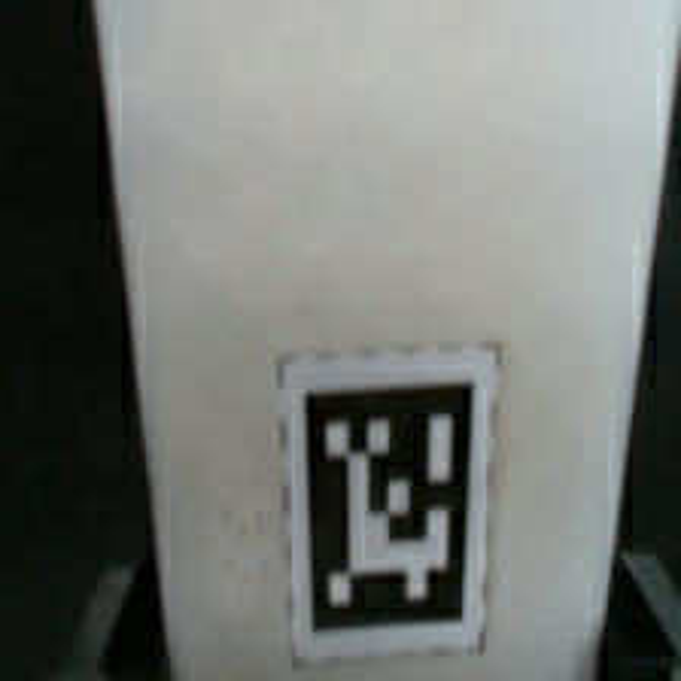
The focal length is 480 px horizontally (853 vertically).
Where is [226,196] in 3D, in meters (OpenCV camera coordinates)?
(-0.012, -0.008, 0.049)

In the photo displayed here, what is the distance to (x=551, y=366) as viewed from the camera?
53 millimetres

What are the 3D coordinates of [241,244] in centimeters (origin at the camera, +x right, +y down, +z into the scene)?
(-1.1, -0.5, 5.0)

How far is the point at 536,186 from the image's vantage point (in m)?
0.049

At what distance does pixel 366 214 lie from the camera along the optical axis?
4.9 centimetres

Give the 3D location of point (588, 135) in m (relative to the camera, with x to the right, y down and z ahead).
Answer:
(0.024, -0.011, 0.048)

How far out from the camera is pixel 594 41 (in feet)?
0.150

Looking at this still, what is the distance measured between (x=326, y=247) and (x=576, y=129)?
0.026m

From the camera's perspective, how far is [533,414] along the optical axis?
5.4 centimetres

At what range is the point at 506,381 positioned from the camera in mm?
53

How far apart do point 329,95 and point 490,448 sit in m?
0.028

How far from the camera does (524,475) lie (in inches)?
2.18

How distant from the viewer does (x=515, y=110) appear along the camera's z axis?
4.7 centimetres

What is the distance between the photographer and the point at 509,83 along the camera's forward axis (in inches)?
1.83

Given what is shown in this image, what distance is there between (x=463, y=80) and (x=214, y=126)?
2.4 centimetres

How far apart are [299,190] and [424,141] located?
13 millimetres

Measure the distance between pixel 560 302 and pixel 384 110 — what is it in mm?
22
